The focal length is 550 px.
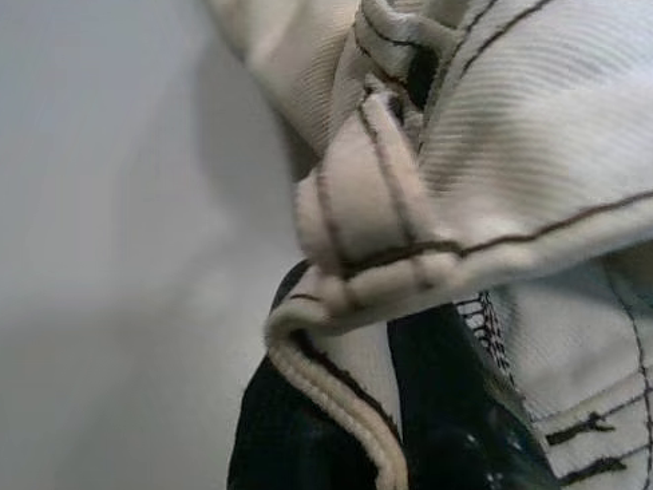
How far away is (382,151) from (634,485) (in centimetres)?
6.5

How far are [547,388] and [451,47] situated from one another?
5.6cm

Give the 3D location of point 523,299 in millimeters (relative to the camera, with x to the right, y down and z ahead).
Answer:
(33, 9, 92)

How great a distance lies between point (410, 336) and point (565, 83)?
32 mm

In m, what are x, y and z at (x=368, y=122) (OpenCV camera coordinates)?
(0.005, -0.014, 0.063)

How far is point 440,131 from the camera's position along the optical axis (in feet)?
0.206

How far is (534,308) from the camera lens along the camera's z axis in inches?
3.61

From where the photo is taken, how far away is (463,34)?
6.6cm

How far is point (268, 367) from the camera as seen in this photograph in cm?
6.3

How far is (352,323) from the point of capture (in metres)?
0.060

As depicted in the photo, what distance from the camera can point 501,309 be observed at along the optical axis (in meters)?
0.091

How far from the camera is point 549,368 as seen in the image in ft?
0.294

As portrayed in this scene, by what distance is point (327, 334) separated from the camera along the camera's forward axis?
0.200ft

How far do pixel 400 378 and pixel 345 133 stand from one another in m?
0.029

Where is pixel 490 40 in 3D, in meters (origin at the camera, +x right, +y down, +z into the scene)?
(0.019, -0.023, 0.062)

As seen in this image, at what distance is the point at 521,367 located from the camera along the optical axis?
0.290ft
